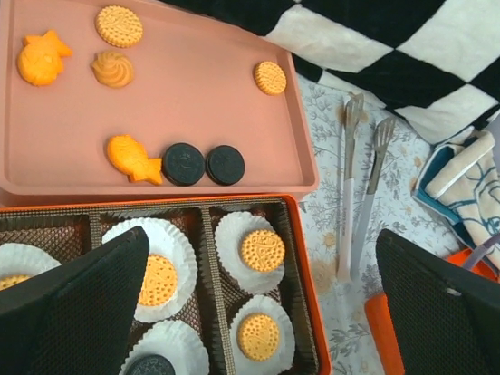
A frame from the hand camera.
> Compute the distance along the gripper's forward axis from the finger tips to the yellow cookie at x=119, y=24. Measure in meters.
0.318 m.
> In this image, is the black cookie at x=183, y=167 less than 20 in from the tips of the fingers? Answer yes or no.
Yes.
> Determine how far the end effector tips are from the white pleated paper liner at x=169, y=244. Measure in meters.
0.265 m.
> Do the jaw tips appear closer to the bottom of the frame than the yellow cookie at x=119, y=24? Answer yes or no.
Yes.
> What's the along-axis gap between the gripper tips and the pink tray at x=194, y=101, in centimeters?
28.5 cm.
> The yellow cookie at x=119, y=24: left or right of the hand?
Left.
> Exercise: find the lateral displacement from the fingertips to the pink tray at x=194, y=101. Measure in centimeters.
Left by 8.5 cm.
